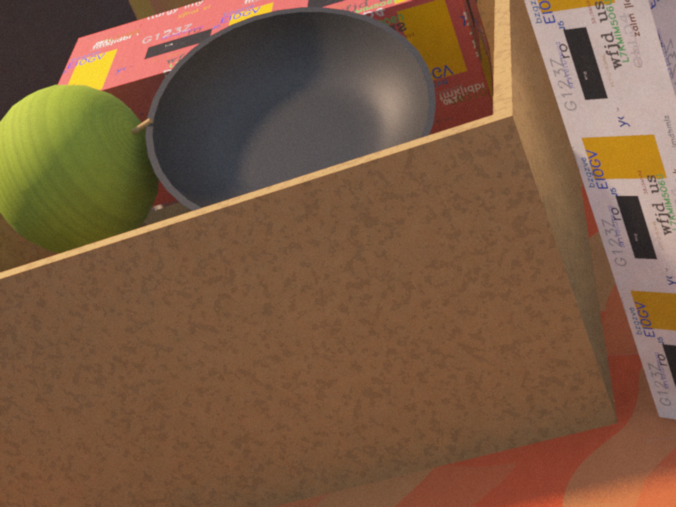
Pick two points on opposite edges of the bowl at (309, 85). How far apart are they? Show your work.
Real span ≈ 12.1 cm
Endpoints: (146, 138), (417, 51)
Apparent span = sqrt((417 - 146)^2 + (138 - 51)^2) = 285 px
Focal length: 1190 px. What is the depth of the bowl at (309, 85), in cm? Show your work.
Distance from the camera = focal length * real span / apparent span = 1190 * 12.1 / 285 = 50.5 cm
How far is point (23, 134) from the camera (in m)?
0.490
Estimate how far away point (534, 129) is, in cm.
43.4
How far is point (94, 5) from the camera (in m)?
1.172
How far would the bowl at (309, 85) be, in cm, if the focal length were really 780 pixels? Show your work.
Distance from the camera = focal length * real span / apparent span = 780 * 12.1 / 285 = 33.1 cm
